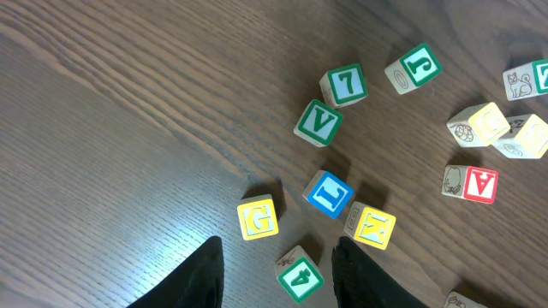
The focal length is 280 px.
If a cursor that belongs on the yellow cube at (255,208) sat on the block at (415,68) instead, which way would it be off, right or left?
Answer:
Right.
Treating the picture as a map oriented with south at the top, which is further south: the yellow cube at (255,208) or the block at (415,68)?
Answer:
The block.
If the gripper were lined up over the block at (415,68) but meant to reach the yellow cube at (255,208), which way should it shift in the image, right or left?
Answer:
Left.
